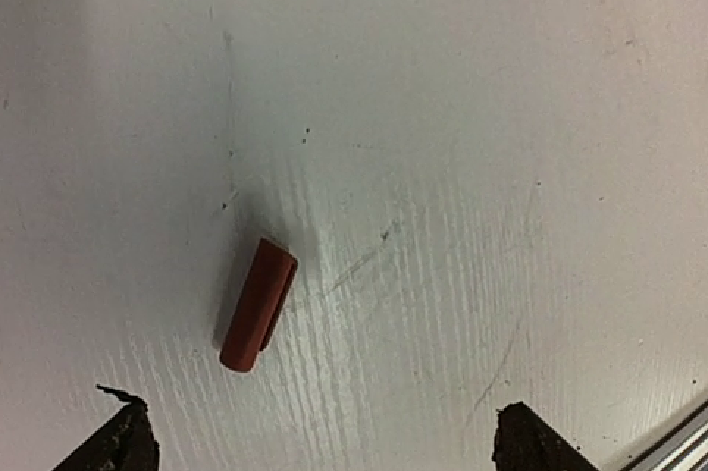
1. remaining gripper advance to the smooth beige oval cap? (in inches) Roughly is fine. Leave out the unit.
No smooth beige oval cap in this image
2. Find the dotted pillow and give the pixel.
No dotted pillow in view
